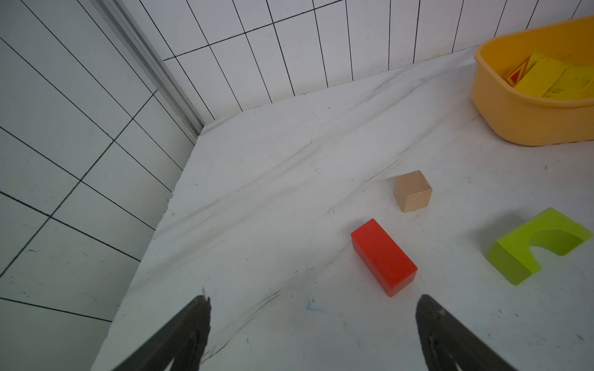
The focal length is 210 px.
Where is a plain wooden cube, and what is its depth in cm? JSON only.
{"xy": [413, 189], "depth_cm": 22.3}
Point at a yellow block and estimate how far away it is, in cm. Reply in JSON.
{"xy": [549, 68], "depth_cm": 25.8}
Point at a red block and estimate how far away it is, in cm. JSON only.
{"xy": [388, 263], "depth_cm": 18.2}
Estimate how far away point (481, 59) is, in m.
0.271
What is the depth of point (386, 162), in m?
0.288
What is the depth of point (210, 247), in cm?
27.3
